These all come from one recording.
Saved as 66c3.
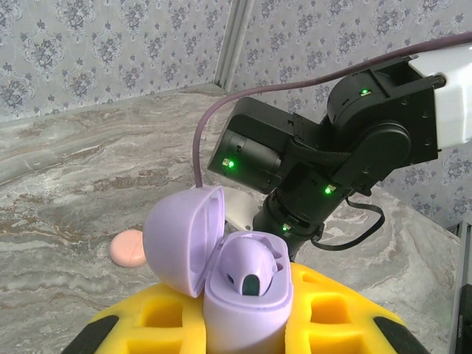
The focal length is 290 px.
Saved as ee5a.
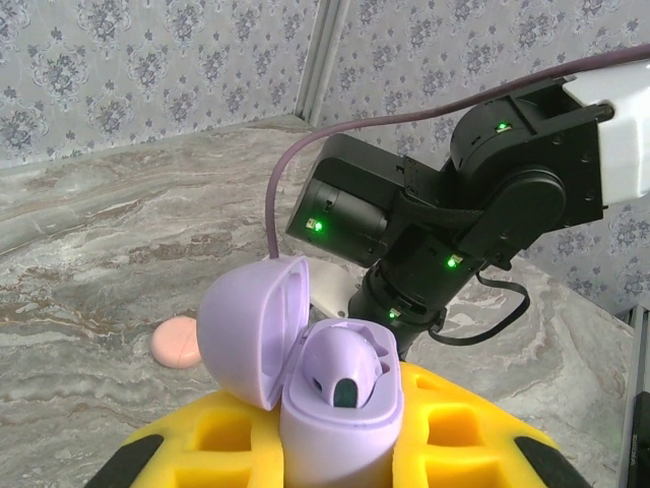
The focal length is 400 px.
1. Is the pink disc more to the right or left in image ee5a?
left
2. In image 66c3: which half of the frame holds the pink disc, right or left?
left
